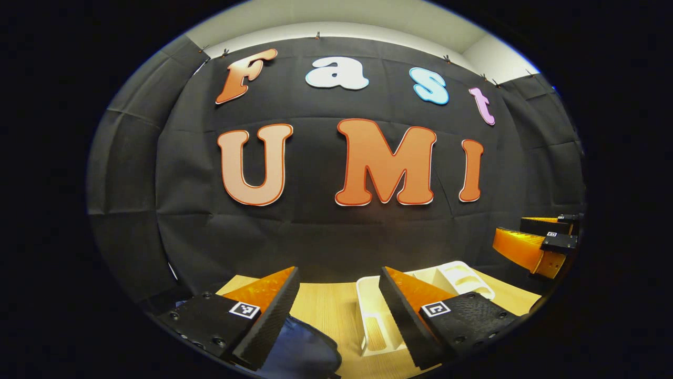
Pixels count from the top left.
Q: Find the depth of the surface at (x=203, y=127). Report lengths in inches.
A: 19.6
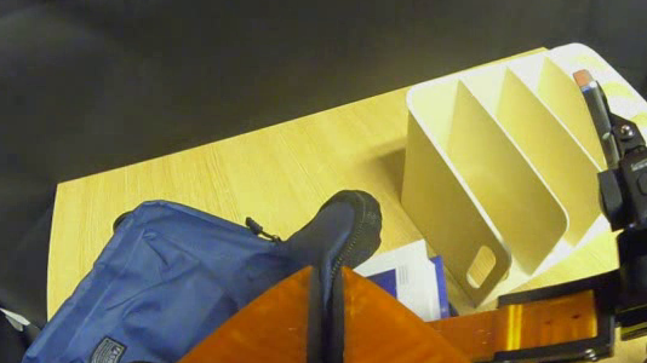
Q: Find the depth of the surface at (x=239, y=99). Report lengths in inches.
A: 23.6
